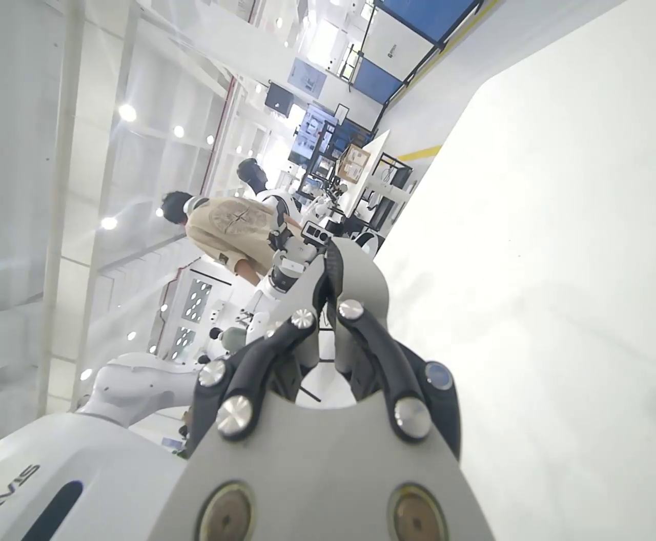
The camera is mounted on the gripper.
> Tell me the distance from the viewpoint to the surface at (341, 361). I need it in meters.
Roughly 0.092 m from the viewpoint.
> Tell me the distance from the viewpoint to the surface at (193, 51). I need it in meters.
Roughly 3.695 m from the viewpoint.
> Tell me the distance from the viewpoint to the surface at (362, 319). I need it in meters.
Roughly 0.082 m from the viewpoint.
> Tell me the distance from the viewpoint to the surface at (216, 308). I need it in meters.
Roughly 5.142 m from the viewpoint.
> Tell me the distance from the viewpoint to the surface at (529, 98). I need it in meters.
Roughly 0.339 m from the viewpoint.
